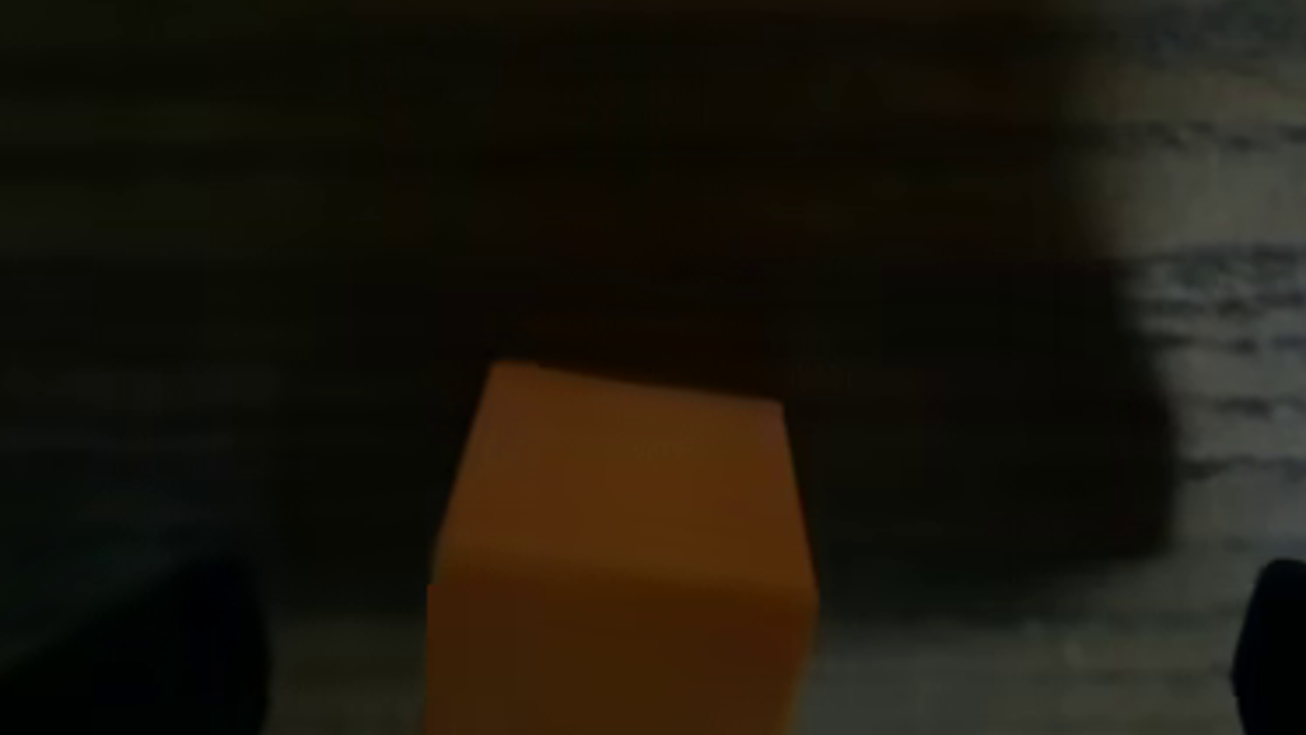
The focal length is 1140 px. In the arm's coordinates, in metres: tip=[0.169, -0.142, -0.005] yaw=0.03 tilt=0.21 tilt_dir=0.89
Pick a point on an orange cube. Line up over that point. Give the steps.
Orange cube: pixel (614, 593)
Going straight down, the gripper lands at: (741, 629)
Error right in the image ≈ -0.010 m
Error up in the image ≈ 0.014 m
Image right, in the arm's axes = (cos(yaw), sin(yaw)) = (cos(0.03), sin(0.03)) = (1.000, 0.030)
Image up, in the arm's axes = (-sin(yaw), cos(yaw)) = (-0.030, 1.000)
Move = error right * image right + error up * image up = -0.010 * (1.000, 0.030) + 0.014 * (-0.030, 1.000) = (-0.010, 0.014) m
New position = tip + move = (0.169, -0.142) + (-0.010, 0.014) = (0.159, -0.128) m
Distance to move = sqrt((-0.010)^2 + 0.014^2) = 0.017 m
Already lined up (within 0.02 m)? 0.017 < 0.02, so yes
